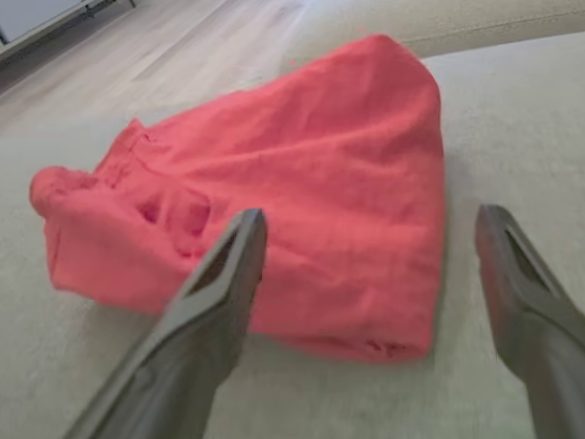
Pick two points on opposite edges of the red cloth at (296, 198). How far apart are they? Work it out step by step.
Real size ≈ 16.4 cm
Edge pixels: (31, 198), (443, 198)
Apparent size = 443 − 31 = 412 px
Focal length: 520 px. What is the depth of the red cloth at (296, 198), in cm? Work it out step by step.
Depth = focal length × real size ÷ apparent size = 520 × 16.4 ÷ 412 = 20.7 cm
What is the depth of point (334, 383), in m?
0.188
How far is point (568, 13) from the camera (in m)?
0.528
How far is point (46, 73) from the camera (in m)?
2.257
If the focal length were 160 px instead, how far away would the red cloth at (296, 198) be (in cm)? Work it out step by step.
Depth = focal length × real size ÷ apparent size = 160 × 16.4 ÷ 412 = 6.4 cm
